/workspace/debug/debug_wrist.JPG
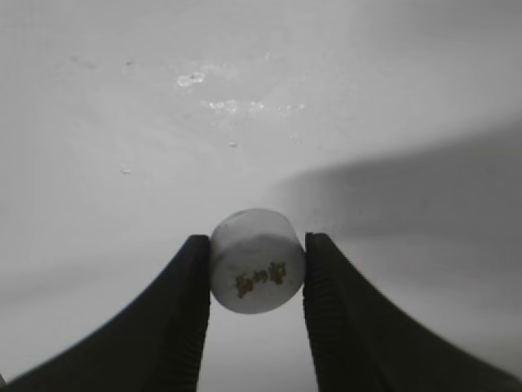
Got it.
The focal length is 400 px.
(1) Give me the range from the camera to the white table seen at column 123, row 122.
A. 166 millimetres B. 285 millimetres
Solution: A. 166 millimetres
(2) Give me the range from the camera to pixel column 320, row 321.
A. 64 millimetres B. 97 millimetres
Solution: B. 97 millimetres
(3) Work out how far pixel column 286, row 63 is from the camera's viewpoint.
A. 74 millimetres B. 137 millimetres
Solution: B. 137 millimetres
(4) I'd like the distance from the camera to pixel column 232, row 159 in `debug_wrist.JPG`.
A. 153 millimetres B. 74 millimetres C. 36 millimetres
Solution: A. 153 millimetres
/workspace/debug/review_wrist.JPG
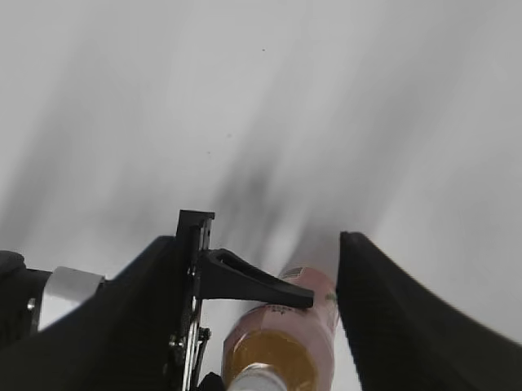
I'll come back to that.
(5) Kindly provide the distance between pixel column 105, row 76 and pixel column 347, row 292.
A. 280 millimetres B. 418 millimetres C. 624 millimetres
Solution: B. 418 millimetres
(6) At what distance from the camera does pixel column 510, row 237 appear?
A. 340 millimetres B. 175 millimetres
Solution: A. 340 millimetres
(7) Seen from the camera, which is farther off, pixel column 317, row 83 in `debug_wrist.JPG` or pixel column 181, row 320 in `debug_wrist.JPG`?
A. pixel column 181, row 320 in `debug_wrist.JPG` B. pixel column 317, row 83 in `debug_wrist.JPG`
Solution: B. pixel column 317, row 83 in `debug_wrist.JPG`
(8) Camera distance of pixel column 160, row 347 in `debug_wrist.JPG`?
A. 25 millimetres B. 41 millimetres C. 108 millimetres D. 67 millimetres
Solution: D. 67 millimetres
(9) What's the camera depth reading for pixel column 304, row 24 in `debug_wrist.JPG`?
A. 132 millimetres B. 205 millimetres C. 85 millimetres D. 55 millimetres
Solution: A. 132 millimetres
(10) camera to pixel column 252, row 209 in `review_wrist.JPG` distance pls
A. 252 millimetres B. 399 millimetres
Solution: B. 399 millimetres
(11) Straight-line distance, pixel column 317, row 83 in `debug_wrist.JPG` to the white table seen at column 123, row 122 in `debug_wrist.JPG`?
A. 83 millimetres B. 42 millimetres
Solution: A. 83 millimetres
